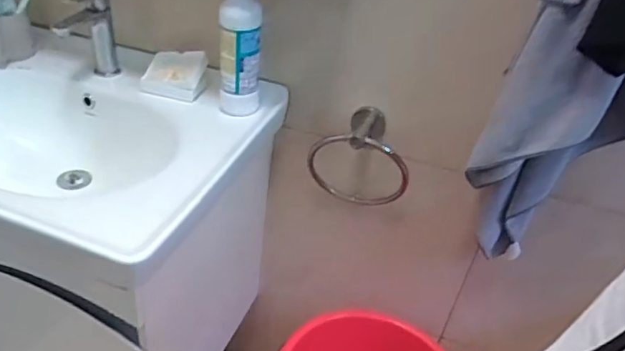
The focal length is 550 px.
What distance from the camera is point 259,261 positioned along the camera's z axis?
3.832 ft

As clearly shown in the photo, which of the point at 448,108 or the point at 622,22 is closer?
the point at 622,22

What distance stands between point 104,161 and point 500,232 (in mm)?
718

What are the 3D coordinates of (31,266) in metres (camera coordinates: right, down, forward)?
(-0.386, 0.124, 0.700)

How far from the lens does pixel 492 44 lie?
885 millimetres

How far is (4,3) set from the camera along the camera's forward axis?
0.986 m

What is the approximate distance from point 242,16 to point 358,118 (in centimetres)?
26.6

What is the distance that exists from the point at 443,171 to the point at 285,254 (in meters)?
0.405

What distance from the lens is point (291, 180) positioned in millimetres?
1097

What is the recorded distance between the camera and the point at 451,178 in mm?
961

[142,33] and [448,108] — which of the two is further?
[142,33]

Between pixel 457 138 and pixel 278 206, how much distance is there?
1.237 feet

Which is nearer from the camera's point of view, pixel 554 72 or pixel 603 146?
pixel 554 72

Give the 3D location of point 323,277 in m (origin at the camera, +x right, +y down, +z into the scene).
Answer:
(0.022, 0.238, 1.268)

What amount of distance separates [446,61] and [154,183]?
21.35 inches

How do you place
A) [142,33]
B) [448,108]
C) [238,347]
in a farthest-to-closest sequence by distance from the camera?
[238,347] > [142,33] > [448,108]

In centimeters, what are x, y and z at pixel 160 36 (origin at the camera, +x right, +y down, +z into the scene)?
(-29.1, -26.4, 102.6)

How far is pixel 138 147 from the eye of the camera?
101.0cm

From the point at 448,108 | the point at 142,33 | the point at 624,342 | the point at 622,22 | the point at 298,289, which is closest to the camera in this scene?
the point at 624,342

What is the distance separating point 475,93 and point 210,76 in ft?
1.539

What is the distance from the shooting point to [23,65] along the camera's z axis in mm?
987

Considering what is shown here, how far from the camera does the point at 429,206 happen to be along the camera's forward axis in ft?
3.184

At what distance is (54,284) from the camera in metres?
0.705
